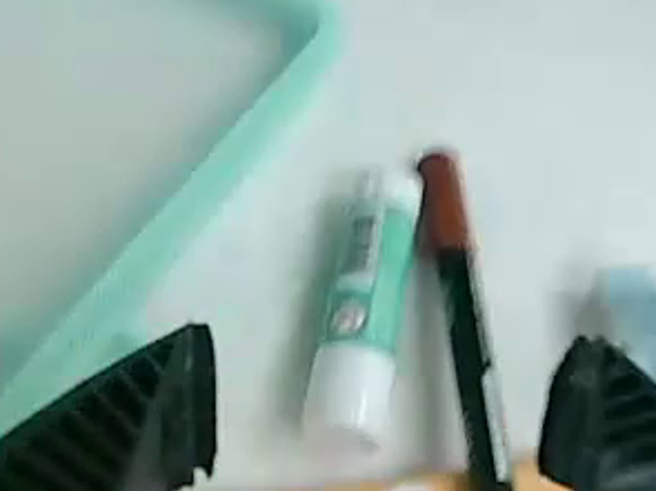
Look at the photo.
Prompt: Checking: how far is the surface at (485, 125) from my camera right now?
Response: 31.0 cm.

Prompt: How do the surface at (503, 425) and the surface at (183, 165) compare, which is closer to the camera?
Response: The surface at (503, 425).

Prompt: Can you measure the surface at (485, 125) to the surface at (219, 218)?
Response: 9.0 cm.

Prompt: I want to know how far the surface at (563, 107) is from the camera.
Response: 32.0 cm.

Prompt: I want to know how far the surface at (563, 107) is from the surface at (503, 425).
Response: 12.1 cm.

Prompt: Tell me which of the surface at (219, 218) and the surface at (610, 21) sits nearer to the lens.
Response: The surface at (219, 218).

